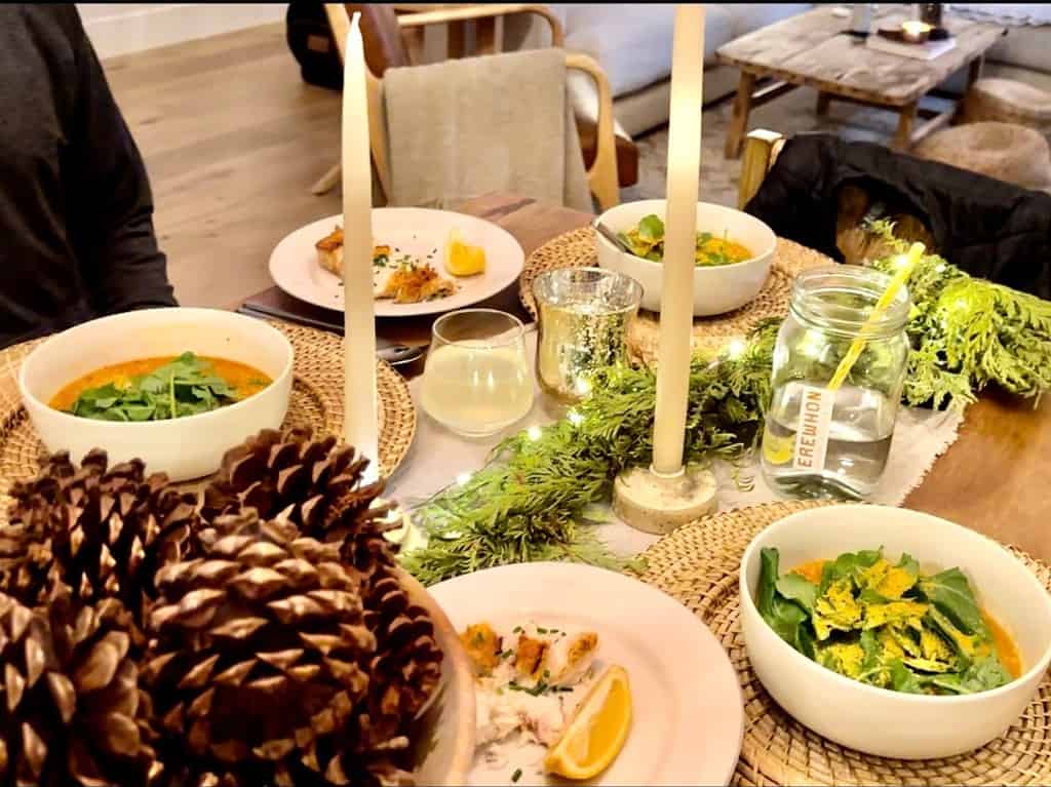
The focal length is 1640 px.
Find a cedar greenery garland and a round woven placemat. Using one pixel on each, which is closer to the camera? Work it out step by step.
Cedar greenery garland: pixel (588, 466), depth ≈ 117.7 cm
Round woven placemat: pixel (648, 321), depth ≈ 141.3 cm
Compare the depths: 117.7 < 141.3
Closer to the camera: cedar greenery garland
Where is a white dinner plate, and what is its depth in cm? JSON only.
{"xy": [633, 642], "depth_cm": 99.0}
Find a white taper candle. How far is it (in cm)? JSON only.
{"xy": [357, 260], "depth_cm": 102.2}
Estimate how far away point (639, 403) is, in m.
1.203
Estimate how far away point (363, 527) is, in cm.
88.8
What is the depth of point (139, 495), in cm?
87.4
